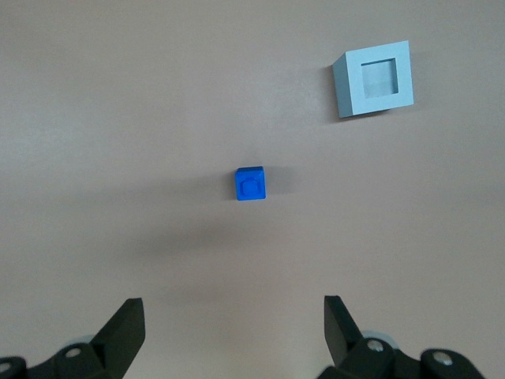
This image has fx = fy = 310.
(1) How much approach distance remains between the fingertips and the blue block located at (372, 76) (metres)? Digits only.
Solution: 0.321
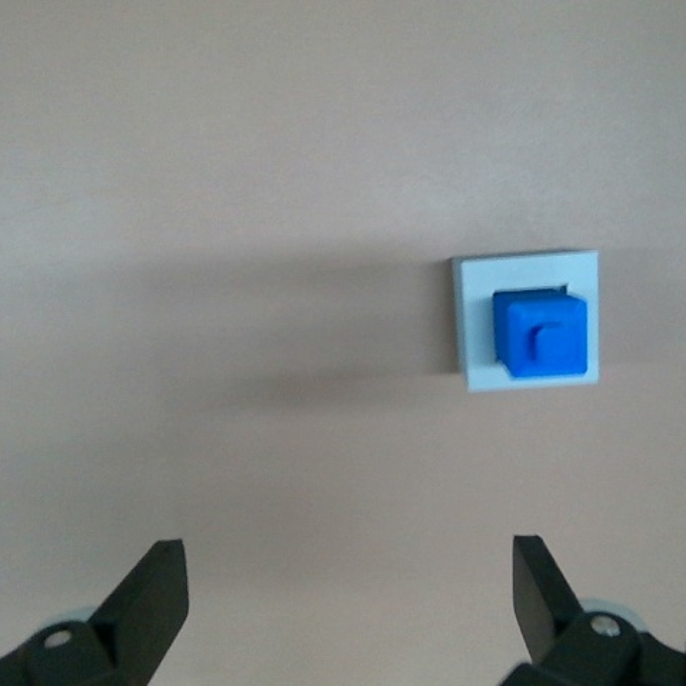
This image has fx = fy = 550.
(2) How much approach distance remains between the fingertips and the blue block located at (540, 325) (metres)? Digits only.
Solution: 0.178
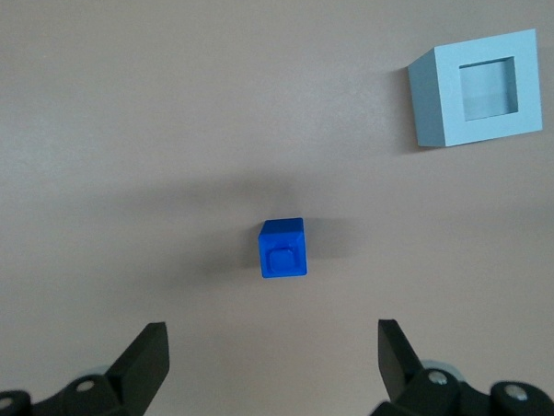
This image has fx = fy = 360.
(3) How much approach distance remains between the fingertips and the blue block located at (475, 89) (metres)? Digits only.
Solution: 0.195
